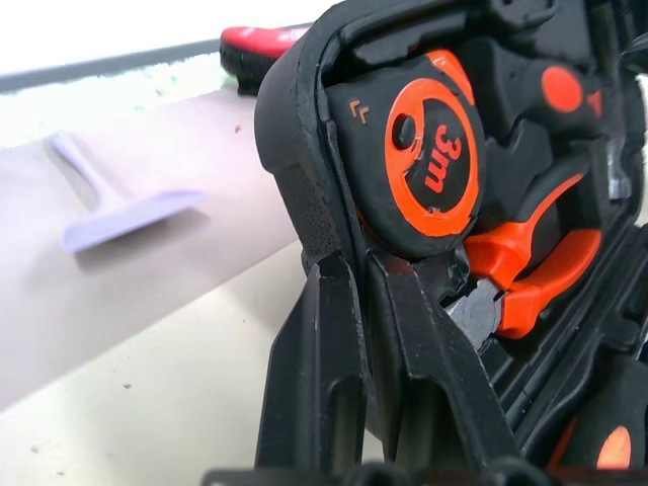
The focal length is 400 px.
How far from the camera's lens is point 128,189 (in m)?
0.337

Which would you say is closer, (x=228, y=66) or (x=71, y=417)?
(x=71, y=417)

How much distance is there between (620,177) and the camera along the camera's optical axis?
195 mm

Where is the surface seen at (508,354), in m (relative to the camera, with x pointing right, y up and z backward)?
(0.070, -0.042, -0.152)

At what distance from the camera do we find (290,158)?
96 millimetres

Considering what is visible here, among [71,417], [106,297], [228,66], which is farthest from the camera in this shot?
[228,66]

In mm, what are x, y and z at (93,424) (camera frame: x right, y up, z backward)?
(-105, -82, -178)

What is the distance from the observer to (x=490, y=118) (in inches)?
5.50

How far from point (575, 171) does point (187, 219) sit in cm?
24.8

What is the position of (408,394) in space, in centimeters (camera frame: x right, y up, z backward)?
(1.3, -2.3, -6.1)

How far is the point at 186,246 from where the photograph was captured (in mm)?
275

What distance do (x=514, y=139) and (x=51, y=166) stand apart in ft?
1.308

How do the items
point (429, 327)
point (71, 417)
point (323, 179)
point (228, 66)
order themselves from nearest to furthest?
1. point (429, 327)
2. point (323, 179)
3. point (71, 417)
4. point (228, 66)

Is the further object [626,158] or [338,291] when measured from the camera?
[626,158]

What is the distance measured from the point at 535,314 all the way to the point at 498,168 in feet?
0.201

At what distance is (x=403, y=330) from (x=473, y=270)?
0.084m

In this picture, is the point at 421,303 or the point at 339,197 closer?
the point at 421,303

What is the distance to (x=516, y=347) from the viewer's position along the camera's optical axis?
0.155 metres

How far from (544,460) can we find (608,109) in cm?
15.1

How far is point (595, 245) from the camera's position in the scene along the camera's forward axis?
0.181m

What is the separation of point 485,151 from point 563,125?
0.169 feet

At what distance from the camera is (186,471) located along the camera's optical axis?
0.528ft

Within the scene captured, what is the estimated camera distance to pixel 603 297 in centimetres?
17.7
